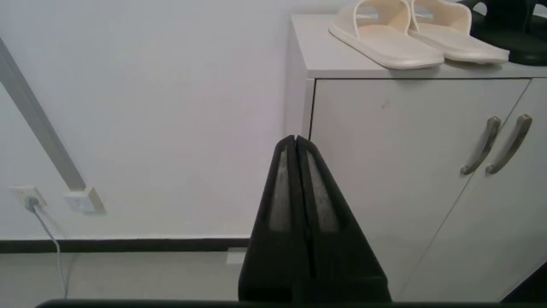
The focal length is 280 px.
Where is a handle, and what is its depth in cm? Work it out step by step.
Pixel: (525, 119)
Opposite edges: (492, 174), (529, 115)
Span in the image = √((529 - 492)² + (174 - 115)²) = 70 px
Physical span ≈ 7.5 cm
Distance from the camera = focal length × physical span / span in the image = 280 × 7.5 / 70 = 30.0 cm
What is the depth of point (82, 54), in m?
0.447
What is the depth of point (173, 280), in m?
0.714
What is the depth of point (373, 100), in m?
0.258
